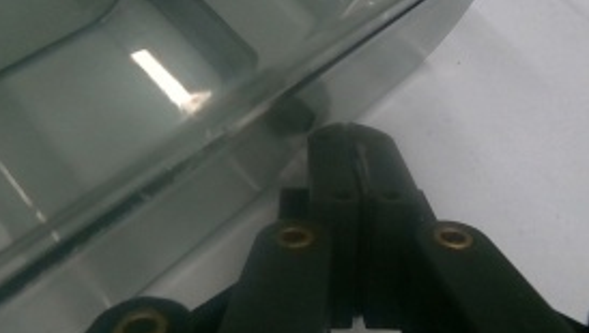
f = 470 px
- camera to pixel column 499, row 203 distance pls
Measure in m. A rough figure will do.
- Pixel column 499, row 203 sits about 0.12 metres away.
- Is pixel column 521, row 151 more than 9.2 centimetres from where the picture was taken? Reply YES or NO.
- YES
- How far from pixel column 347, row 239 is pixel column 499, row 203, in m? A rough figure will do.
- Roughly 0.06 metres in a straight line.
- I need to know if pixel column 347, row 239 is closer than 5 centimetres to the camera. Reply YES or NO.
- NO
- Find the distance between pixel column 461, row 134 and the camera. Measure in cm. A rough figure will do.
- I'd estimate 13 centimetres.
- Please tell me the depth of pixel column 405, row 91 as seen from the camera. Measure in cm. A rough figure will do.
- 13 centimetres.
